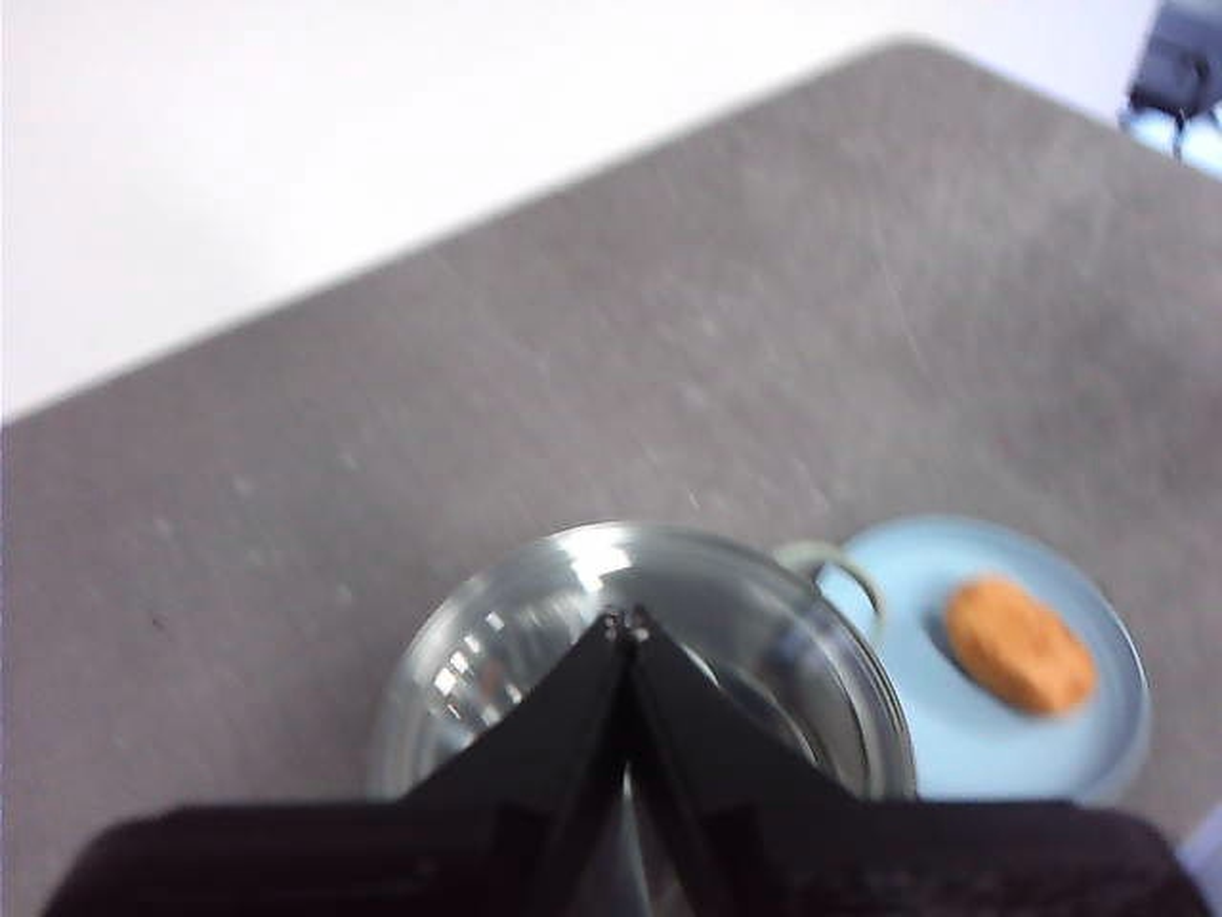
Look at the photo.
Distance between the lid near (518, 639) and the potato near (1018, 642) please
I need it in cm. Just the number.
29.6
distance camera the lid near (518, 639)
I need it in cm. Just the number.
46.2
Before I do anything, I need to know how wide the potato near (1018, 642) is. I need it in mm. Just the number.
65
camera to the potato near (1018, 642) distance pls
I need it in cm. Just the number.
51.7
